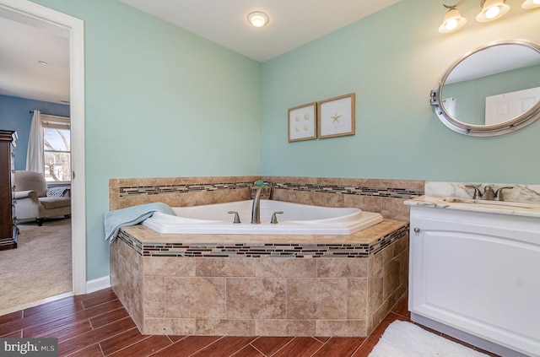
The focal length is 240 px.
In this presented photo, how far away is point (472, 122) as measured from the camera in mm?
1661

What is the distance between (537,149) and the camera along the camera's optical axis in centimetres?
145

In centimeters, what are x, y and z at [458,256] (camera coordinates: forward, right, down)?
(134, 106, 44)

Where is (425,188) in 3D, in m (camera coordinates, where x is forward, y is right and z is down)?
(1.88, 1.22, 0.08)

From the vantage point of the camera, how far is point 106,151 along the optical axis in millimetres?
1989

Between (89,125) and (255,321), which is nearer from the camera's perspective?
(255,321)

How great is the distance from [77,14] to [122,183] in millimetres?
1322

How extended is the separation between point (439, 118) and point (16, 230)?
486 centimetres

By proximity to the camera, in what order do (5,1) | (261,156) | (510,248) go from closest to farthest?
(510,248)
(5,1)
(261,156)

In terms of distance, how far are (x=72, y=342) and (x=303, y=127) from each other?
2509 mm

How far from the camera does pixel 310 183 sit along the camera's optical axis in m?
2.66

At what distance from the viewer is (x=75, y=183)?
1836mm

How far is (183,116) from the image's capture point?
2.46 m

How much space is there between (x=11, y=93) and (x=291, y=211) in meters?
5.91

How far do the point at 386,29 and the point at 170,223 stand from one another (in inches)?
92.8

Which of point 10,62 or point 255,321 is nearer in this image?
point 255,321

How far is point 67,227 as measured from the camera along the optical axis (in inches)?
151

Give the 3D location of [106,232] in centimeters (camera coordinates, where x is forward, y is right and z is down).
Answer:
(183, -125, 41)

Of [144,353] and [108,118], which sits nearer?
[144,353]

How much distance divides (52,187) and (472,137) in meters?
6.75

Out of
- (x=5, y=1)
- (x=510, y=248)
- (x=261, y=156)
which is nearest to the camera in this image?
(x=510, y=248)

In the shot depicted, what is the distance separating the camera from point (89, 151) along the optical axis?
1.90 metres

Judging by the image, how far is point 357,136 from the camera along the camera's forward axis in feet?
7.55
